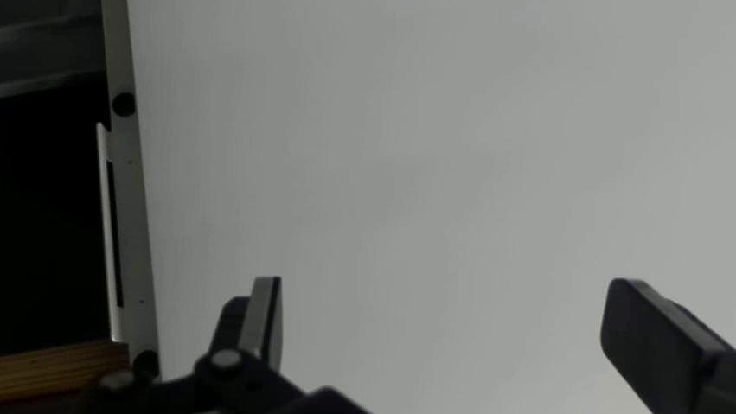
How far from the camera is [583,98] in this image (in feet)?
1.072

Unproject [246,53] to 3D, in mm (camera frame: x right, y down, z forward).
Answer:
(-68, -87, 331)

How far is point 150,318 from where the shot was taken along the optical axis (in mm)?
295

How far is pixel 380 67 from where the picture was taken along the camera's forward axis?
331 millimetres

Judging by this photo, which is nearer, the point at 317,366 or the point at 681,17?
the point at 317,366

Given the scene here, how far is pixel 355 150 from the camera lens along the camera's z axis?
1.047 feet

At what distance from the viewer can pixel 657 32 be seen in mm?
336

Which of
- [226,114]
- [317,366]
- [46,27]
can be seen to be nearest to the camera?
[317,366]

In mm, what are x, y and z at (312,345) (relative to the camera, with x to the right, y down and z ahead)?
(-28, 69, 293)

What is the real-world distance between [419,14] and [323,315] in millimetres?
176

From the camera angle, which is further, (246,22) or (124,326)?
(246,22)

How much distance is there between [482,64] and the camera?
33.1 cm

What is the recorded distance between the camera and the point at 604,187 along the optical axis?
1.036 feet

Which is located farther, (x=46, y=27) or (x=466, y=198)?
(x=46, y=27)

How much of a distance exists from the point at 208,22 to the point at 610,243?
248 mm

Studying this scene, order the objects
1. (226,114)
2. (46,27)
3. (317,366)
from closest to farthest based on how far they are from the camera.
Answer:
(317,366) < (226,114) < (46,27)

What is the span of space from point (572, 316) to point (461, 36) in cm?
16.1

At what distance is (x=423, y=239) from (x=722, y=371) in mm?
197

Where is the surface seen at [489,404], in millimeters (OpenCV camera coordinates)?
(59, 96, 290)

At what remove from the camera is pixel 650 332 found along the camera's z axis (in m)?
0.143

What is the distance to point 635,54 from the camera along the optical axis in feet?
1.091

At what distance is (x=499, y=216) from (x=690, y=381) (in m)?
0.188

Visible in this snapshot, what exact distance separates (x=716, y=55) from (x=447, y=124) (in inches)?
5.77
